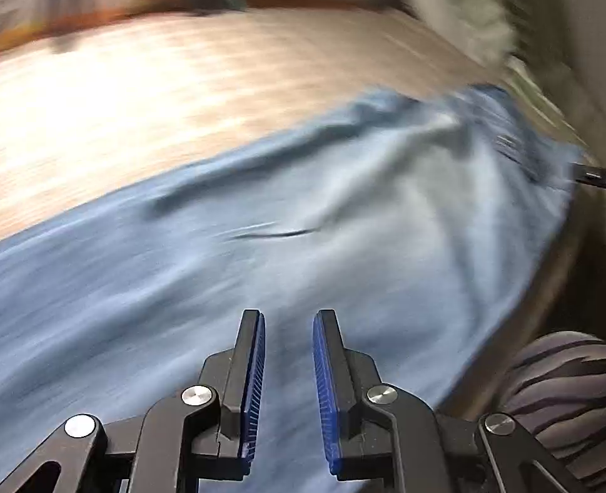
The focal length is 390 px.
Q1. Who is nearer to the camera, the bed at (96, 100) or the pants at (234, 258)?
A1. the pants

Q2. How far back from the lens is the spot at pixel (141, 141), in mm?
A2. around 283 mm

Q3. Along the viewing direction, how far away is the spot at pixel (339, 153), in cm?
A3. around 31.8 cm

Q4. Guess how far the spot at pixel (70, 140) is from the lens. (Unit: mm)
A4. around 261 mm

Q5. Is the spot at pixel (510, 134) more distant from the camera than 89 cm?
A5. no

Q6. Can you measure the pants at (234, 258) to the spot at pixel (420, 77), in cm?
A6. around 45.4 cm

